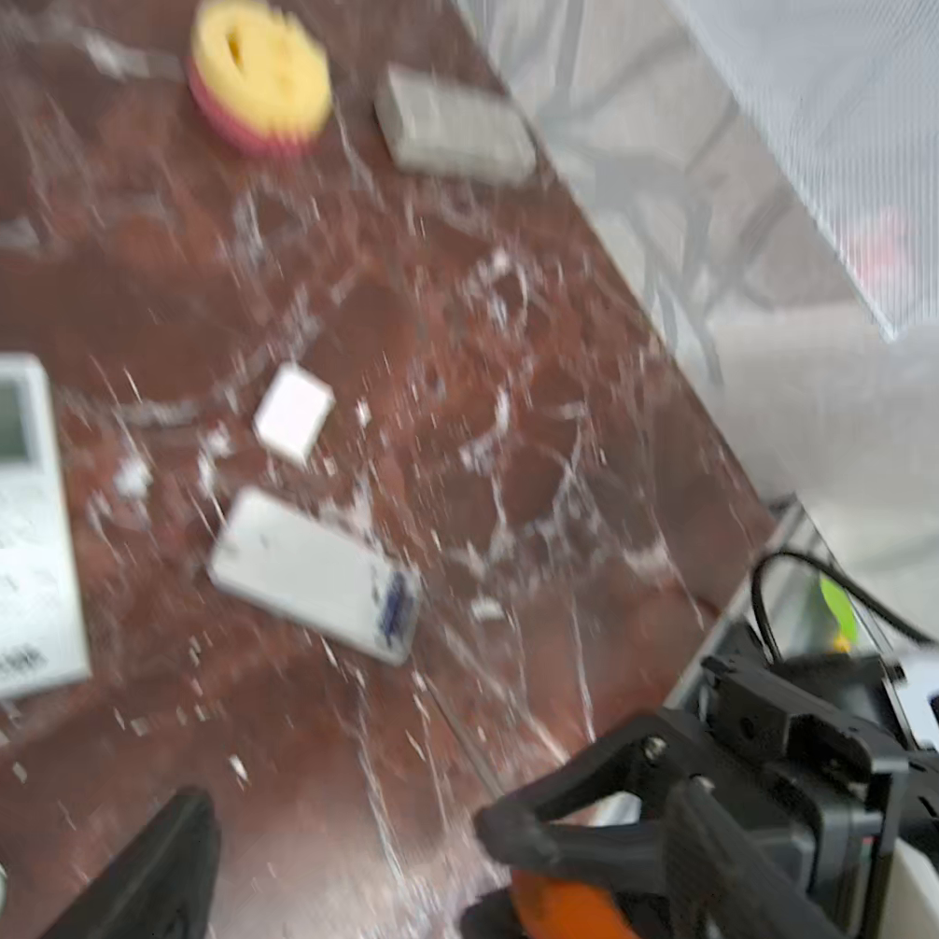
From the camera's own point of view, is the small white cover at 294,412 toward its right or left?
left
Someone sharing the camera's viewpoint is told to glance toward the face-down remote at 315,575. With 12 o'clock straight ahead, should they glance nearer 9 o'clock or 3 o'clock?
9 o'clock
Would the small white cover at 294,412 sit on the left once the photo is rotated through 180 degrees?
no
